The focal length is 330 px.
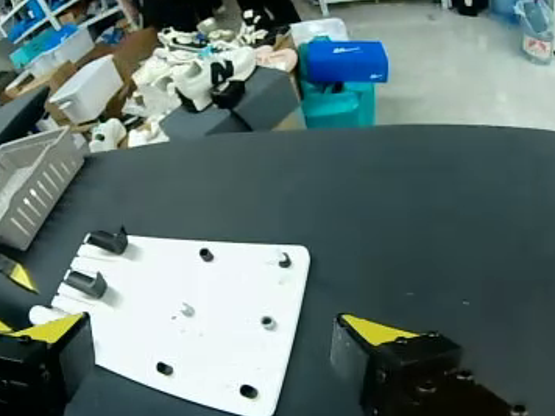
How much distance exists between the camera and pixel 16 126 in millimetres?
1074

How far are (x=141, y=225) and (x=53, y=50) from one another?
2.505 meters

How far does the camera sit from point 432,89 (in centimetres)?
161.6

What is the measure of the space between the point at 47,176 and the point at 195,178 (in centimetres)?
28.8

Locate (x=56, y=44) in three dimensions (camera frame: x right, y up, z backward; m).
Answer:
(-1.763, 1.380, -2.018)

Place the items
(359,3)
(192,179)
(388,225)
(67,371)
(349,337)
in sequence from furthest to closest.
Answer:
1. (359,3)
2. (192,179)
3. (388,225)
4. (349,337)
5. (67,371)

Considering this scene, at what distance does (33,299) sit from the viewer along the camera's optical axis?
1.157 ft

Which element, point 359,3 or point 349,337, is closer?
point 349,337

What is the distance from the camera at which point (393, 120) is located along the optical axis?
1.531 m

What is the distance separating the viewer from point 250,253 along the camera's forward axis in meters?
0.316

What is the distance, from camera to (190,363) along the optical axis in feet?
0.839

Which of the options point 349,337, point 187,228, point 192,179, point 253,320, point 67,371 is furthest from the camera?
point 192,179

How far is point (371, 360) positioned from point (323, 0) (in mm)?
3185

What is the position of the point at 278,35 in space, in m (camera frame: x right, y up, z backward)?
(0.027, 0.674, -1.166)

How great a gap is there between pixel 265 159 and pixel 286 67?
68.1 centimetres

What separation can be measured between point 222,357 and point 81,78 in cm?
189.0

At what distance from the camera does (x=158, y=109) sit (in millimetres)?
977

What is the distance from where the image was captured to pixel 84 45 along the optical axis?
214.4cm

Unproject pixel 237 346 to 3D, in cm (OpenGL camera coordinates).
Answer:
(-3.0, -11.7, -25.8)

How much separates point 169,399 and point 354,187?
10.87 inches

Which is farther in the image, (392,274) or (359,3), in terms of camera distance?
(359,3)

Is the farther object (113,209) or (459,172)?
(113,209)

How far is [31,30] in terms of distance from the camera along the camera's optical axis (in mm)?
2964
